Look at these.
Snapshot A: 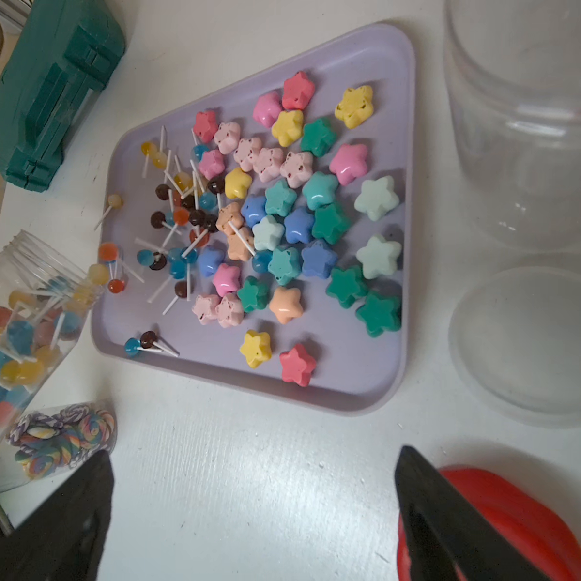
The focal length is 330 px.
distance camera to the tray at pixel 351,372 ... 19.4 cm
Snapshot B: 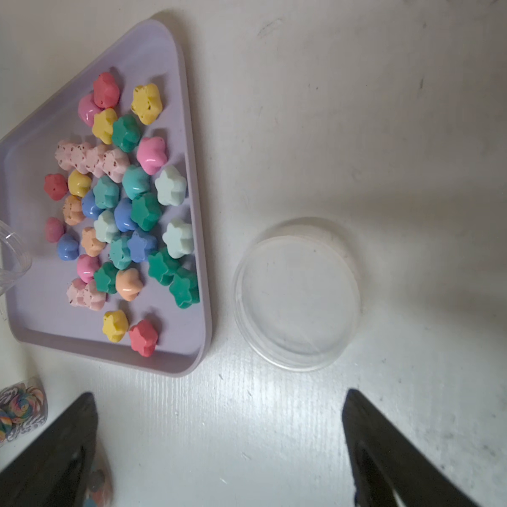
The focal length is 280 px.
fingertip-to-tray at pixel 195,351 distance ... 10.2 cm
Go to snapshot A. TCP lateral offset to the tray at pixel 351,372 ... Right: 6.1 cm
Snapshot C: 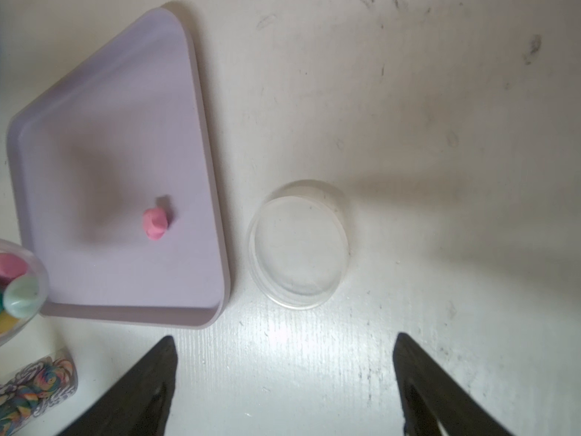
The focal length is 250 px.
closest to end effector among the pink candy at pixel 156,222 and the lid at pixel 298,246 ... The lid
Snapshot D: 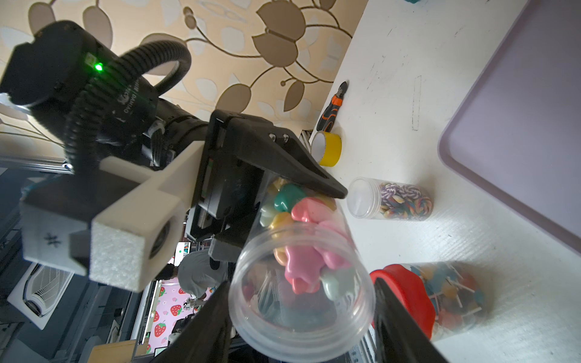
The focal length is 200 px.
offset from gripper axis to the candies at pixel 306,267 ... Right: 0.5 cm, then up: 1.0 cm
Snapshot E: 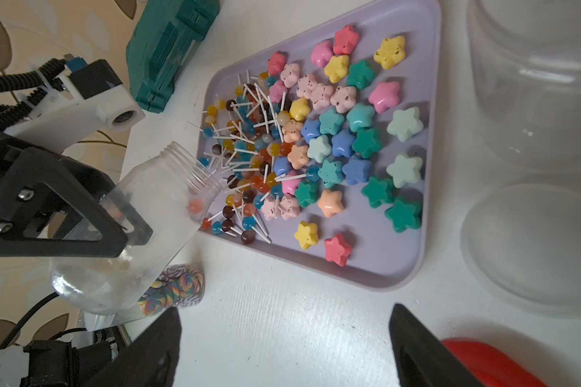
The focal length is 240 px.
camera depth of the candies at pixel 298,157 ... 23.2 cm
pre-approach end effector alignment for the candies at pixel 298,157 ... Right: 1.7 cm, then up: 0.6 cm
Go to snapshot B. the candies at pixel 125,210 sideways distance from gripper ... Left: 6.7 cm
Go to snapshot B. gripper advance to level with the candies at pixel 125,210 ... 14.0 cm
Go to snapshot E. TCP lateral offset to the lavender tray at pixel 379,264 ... Right: 7.7 cm
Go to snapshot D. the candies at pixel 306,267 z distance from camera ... 9.5 cm
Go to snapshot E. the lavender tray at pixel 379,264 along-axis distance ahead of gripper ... 7.9 cm
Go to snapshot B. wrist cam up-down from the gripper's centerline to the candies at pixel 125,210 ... Up: 1.7 cm
